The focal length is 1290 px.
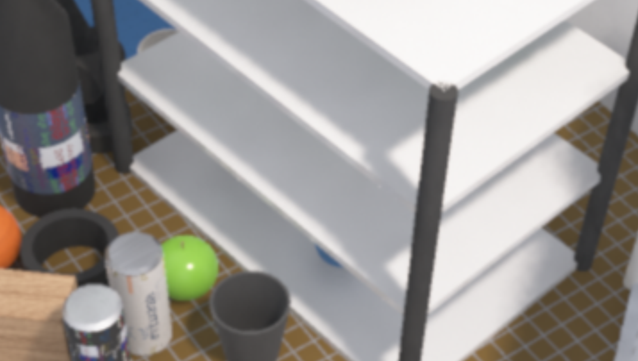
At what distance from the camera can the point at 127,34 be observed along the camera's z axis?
287.2 centimetres

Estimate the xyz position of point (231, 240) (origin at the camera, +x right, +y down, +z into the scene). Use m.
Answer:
(-0.093, 0.064, 1.390)

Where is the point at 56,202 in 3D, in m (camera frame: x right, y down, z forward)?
(-0.279, 0.025, 1.400)

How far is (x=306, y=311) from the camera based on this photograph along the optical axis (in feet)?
4.348

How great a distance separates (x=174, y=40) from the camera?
1400 mm

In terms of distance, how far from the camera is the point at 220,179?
1.451 meters

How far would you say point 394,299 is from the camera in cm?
116.3

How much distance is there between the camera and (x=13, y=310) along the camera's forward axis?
1.234 m

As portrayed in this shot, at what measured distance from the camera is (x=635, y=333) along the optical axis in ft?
4.299

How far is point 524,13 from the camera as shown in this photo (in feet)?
3.319

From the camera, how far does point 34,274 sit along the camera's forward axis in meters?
1.264
